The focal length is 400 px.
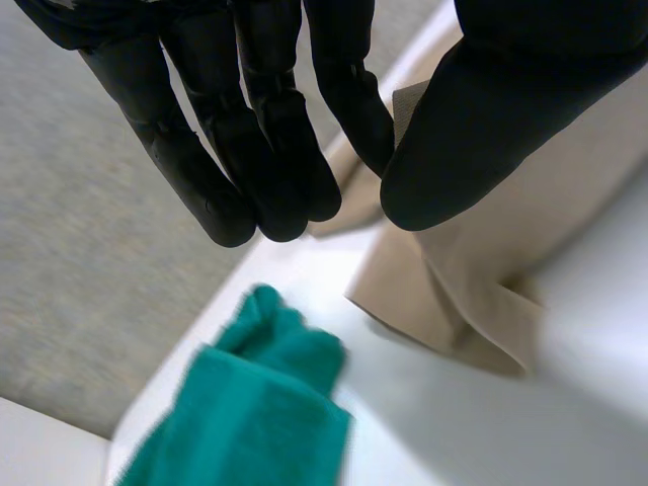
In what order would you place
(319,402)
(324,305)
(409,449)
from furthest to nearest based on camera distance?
1. (324,305)
2. (319,402)
3. (409,449)

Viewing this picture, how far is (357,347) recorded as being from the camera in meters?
0.292

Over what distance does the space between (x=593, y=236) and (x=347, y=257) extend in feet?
0.711

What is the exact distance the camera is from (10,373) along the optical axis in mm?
548

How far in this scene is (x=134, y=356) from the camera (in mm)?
608

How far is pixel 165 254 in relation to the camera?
23.53 inches

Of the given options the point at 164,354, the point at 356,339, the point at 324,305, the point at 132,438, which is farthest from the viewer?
the point at 164,354

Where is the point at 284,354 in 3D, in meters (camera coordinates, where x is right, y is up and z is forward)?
(-0.028, -0.074, 0.270)

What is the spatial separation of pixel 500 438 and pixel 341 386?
0.120 m

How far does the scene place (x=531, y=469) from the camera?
0.537 ft

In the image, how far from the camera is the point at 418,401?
225 millimetres

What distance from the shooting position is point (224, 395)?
266 millimetres

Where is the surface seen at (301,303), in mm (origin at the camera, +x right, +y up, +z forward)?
(-24, -57, 398)

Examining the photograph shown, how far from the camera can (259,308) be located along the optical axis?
0.373m

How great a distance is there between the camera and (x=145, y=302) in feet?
1.964

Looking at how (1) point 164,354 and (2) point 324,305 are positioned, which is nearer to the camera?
(2) point 324,305

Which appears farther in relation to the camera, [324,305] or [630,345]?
[324,305]

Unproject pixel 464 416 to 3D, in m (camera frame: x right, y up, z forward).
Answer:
(0.070, -0.086, 0.200)

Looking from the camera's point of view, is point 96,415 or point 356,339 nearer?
point 356,339

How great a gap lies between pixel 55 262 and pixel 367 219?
440 millimetres

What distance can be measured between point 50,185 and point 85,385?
29.5 centimetres

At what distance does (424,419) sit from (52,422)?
58.7cm

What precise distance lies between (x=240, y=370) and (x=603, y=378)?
0.677 ft
